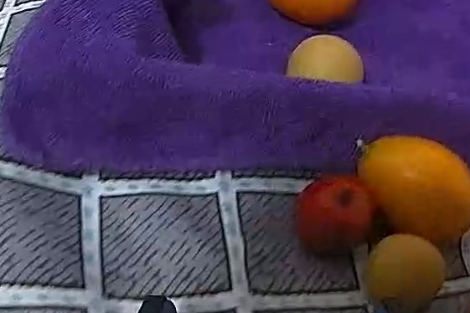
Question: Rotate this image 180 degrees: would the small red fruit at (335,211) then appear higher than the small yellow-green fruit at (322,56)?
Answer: Yes.

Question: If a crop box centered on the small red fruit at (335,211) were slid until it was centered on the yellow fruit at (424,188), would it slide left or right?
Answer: Right.

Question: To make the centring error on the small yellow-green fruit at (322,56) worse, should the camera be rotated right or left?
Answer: Left.

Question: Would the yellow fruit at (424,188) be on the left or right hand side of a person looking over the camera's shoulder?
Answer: Right.

